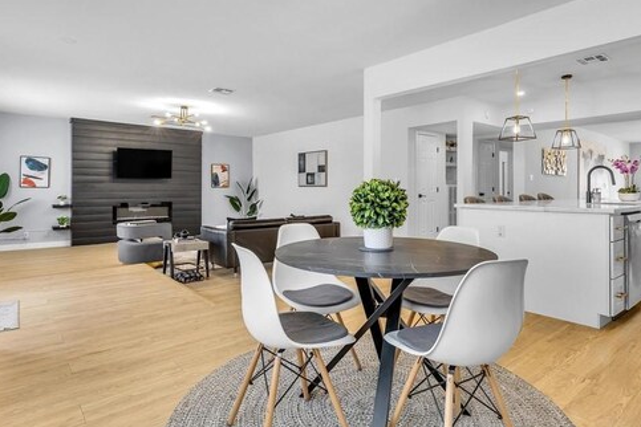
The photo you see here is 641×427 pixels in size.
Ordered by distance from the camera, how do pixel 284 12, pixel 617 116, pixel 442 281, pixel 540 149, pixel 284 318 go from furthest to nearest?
pixel 540 149
pixel 617 116
pixel 284 12
pixel 442 281
pixel 284 318

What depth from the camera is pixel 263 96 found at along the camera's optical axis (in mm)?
5455

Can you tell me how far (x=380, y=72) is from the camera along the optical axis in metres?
3.96

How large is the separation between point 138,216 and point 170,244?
3.54 m

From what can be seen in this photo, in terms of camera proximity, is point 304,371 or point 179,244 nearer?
point 304,371

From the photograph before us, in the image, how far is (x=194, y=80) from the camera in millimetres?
4712

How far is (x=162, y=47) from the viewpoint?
3.59 meters

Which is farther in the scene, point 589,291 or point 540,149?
point 540,149

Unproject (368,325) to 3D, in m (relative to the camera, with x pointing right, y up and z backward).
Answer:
(0.22, -0.50, -1.79)

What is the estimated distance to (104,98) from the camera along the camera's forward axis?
5.70m

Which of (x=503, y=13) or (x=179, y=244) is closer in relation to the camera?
(x=503, y=13)

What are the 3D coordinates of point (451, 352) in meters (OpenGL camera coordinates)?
(0.46, -0.48, -1.39)

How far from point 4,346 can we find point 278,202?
6.49 metres

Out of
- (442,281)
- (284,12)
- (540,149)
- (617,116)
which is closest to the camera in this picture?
(442,281)

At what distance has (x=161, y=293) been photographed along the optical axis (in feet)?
13.2

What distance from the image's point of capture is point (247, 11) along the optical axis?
2.83 meters

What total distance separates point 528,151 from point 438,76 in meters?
4.58

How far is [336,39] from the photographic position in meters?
3.32

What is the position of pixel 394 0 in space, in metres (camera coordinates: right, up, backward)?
(0.52, 1.48, -2.62)

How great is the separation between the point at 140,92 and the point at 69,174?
3256 millimetres

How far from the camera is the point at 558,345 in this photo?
8.77 ft

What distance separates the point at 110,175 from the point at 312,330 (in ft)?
24.3

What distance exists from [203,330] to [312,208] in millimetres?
5258
